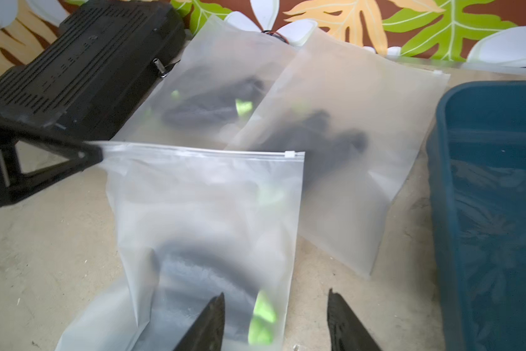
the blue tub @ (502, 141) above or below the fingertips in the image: above
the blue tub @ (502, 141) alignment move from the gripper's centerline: right by 12.0 in; up by 0.5 in
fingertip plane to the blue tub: 8.6 in
